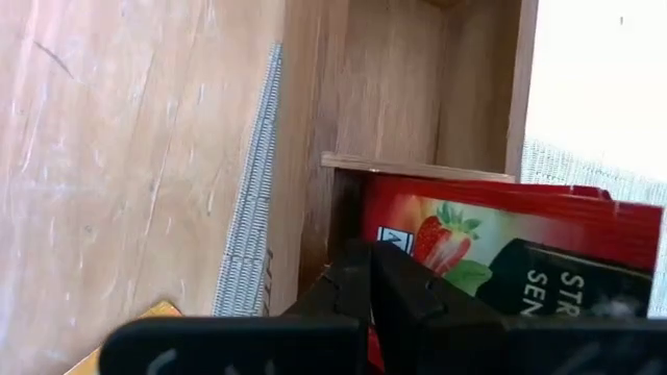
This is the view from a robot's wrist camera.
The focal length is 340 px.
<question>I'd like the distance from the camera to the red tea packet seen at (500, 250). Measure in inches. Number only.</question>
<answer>3</answer>
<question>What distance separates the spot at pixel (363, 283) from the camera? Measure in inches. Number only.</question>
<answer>3</answer>
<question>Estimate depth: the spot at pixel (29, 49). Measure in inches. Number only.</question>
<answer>4</answer>
